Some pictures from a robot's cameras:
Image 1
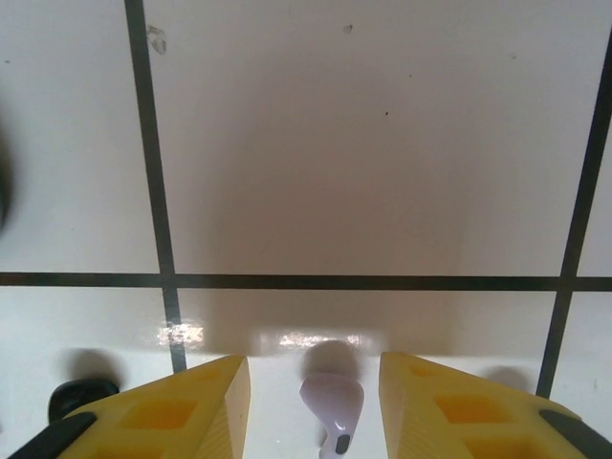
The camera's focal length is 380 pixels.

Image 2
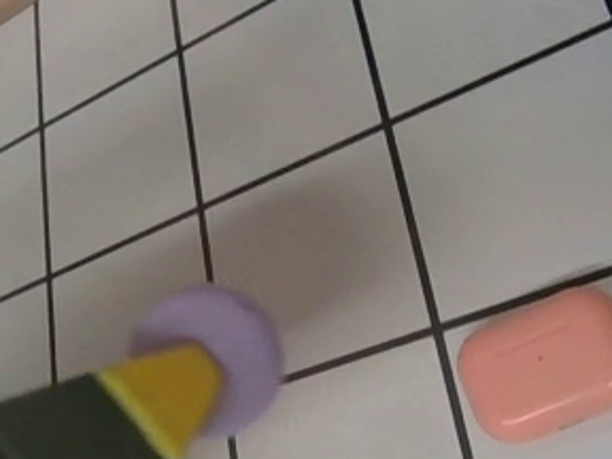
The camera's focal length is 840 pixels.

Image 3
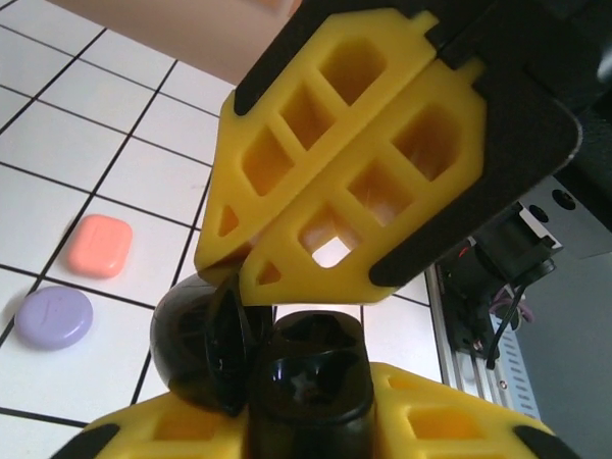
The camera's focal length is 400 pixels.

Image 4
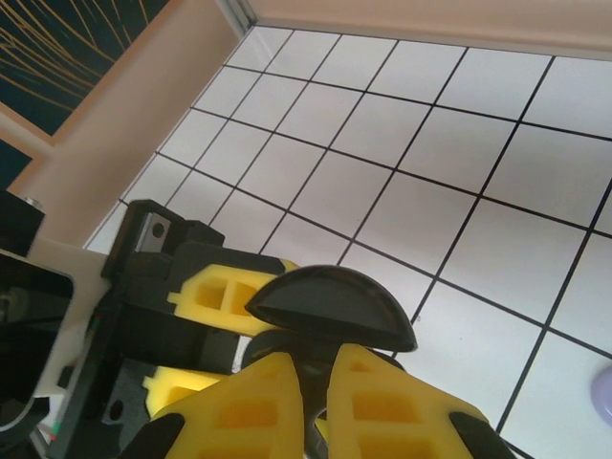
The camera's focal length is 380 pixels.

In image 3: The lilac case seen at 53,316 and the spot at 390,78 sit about 12 inches from each other.
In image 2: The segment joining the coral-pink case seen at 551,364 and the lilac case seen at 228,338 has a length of 4 inches.
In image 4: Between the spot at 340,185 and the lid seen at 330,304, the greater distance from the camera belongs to the spot at 340,185.
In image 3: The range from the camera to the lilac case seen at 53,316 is 12 inches.
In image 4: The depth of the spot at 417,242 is 16 inches.
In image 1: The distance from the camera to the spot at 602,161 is 3 inches.
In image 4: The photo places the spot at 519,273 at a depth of 14 inches.
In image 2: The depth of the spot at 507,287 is 13 inches.
